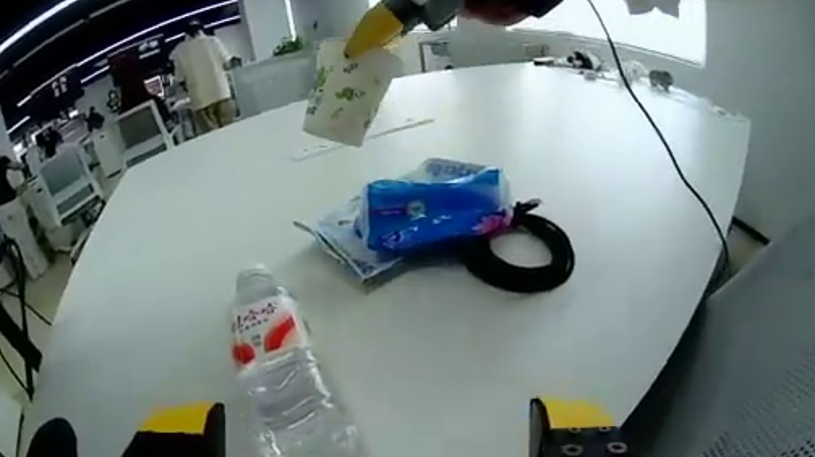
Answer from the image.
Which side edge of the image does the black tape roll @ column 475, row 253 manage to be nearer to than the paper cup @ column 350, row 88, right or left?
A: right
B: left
A: right
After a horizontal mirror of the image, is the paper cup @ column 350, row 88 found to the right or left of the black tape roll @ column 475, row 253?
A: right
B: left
A: right
